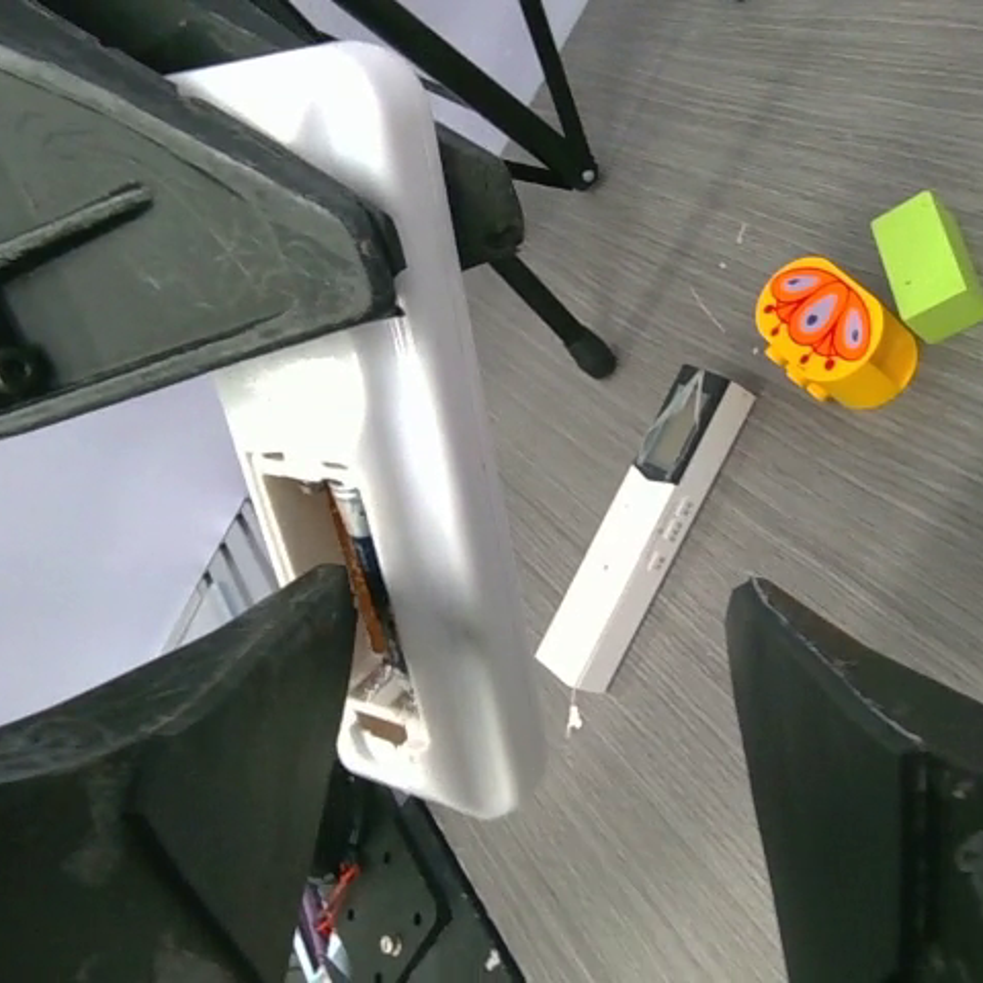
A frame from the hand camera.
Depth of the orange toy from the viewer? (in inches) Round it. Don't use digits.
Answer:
Thirteen inches
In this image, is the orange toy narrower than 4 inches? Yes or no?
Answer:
Yes
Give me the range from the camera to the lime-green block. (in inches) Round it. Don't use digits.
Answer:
Thirteen inches
